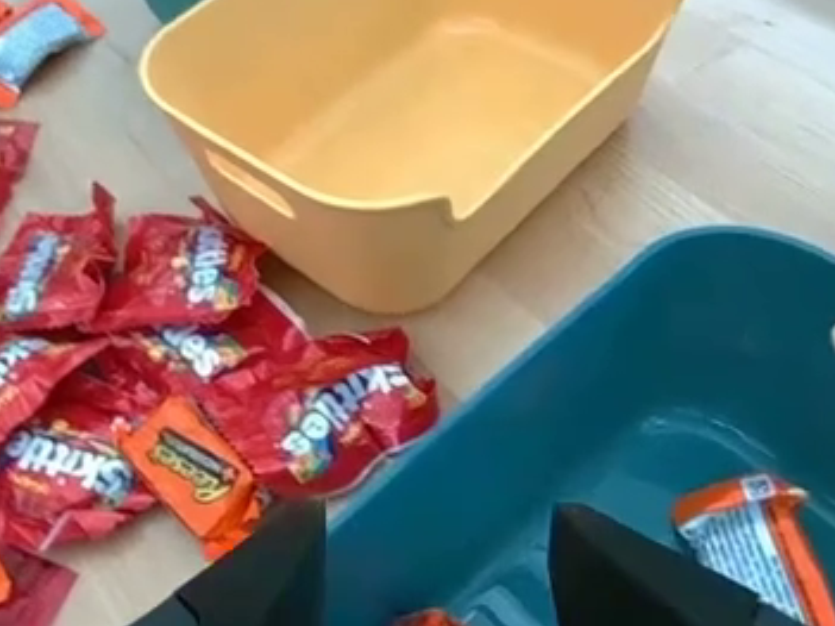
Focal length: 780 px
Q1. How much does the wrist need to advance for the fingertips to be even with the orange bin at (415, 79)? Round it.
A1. 32 cm

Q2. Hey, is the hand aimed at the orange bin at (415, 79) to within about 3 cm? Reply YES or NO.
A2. NO

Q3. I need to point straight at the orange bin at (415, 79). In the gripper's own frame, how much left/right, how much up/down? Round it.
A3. right 1 cm, up 7 cm

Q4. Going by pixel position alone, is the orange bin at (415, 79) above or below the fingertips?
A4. above

